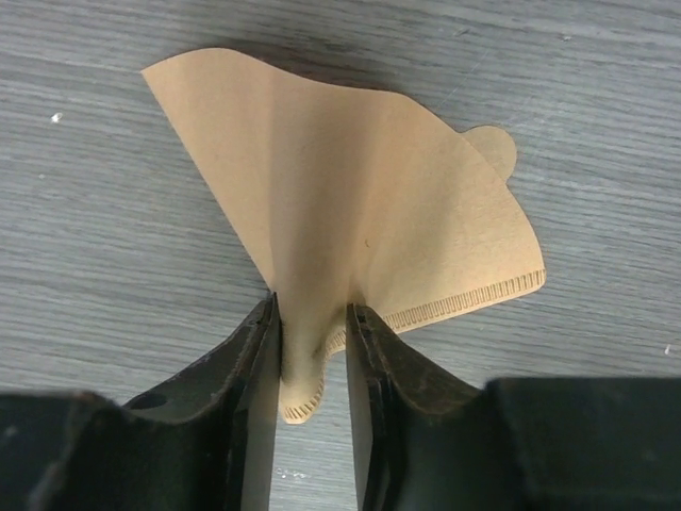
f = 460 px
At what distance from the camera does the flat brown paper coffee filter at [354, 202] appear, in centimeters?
12.9 centimeters
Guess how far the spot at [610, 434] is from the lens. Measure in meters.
0.033 meters
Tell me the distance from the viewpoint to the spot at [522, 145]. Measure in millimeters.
126 millimeters
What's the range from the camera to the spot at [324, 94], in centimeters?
11.7 centimeters
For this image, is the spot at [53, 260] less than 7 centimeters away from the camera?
no
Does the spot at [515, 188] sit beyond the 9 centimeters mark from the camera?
yes
